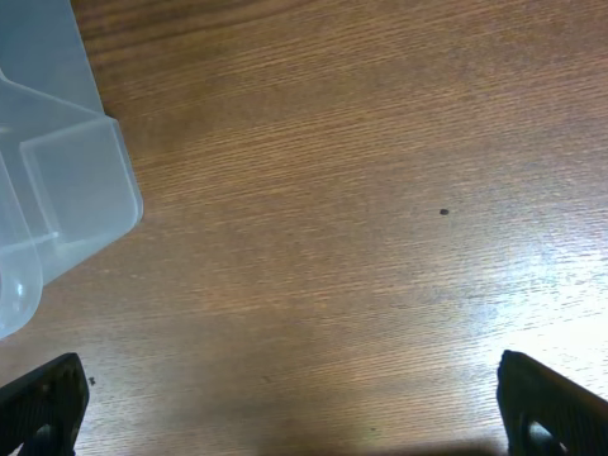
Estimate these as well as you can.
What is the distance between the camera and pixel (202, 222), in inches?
10.6 in

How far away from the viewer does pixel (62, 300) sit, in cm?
28.8 cm

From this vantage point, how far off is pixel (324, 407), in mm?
288 mm

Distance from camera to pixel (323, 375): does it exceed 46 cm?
no

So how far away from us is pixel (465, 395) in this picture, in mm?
279 mm

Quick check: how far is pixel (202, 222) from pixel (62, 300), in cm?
12.3 cm

